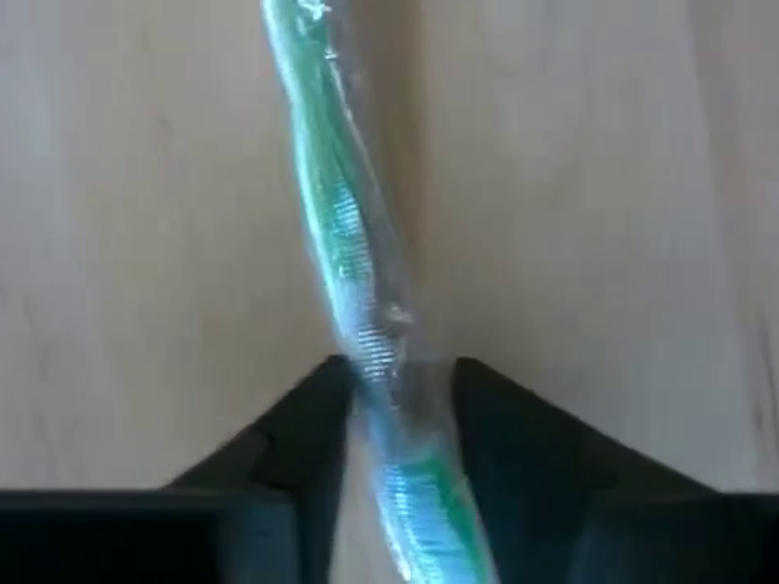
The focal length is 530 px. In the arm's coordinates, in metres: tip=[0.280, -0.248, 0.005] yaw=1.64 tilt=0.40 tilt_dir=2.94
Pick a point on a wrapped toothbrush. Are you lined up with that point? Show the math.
Wrapped toothbrush: at (346, 276)
Going straight down, the gripper lands at: (398, 388)
Gap right in the picture ≈ -0.013 m
Gap up in the picture ≈ 0.022 m
Picture right, in the arm's axes = (cos(yaw), sin(yaw)) = (cos(1.64), sin(1.64)) = (-0.069, 0.998)
Picture up, in the arm's axes = (-sin(yaw), cos(yaw)) = (-0.998, -0.069)
Move = gap right * picture right + gap up * picture up = -0.013 * (-0.069, 0.998) + 0.022 * (-0.998, -0.069) = (-0.021, -0.014) m
Goal = tip + move = (0.280, -0.248) + (-0.021, -0.014) = (0.259, -0.262) m
Length of the move = sqrt((-0.021)^2 + (-0.014)^2) = 0.025 m
Lined up (within 0.02 m)? 0.025 >= 0.02, so no
